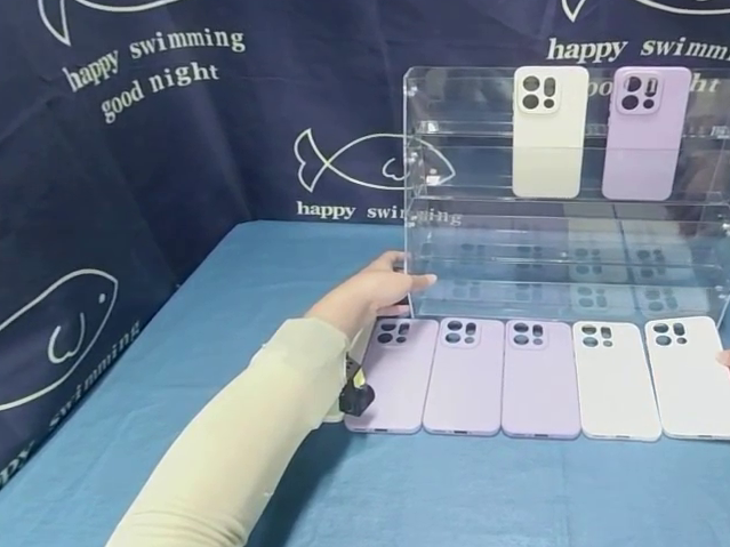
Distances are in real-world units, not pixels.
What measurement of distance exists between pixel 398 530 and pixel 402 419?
4.27 inches

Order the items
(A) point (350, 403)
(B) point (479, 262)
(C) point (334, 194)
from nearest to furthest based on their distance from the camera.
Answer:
(A) point (350, 403) < (B) point (479, 262) < (C) point (334, 194)

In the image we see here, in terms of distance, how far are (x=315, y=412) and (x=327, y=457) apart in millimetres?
100

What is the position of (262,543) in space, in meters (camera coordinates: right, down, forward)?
(-0.077, 0.239, 0.484)

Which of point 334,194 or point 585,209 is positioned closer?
point 585,209

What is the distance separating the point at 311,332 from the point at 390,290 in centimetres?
10.2

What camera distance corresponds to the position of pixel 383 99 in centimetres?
68.7

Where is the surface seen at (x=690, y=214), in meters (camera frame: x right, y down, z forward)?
(0.431, -0.085, 0.645)

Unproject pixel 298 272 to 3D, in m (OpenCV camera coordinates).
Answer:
(-0.091, -0.004, 0.813)

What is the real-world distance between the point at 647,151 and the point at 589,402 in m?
0.293

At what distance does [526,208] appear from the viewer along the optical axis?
0.775 meters

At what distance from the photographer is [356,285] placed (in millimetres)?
536

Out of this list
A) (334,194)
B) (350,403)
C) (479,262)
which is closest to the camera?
(350,403)

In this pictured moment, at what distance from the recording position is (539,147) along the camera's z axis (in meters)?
0.537

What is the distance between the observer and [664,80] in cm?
46.3

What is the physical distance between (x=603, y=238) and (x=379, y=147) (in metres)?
0.343

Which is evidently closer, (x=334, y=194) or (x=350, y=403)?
(x=350, y=403)

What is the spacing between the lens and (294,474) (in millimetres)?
531

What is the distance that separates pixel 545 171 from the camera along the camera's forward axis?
1.813 feet

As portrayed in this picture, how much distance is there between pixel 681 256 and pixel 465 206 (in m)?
0.319

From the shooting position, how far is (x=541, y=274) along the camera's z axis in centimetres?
66.0

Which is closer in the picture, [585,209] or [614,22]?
[614,22]

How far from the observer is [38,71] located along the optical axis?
1.824 feet
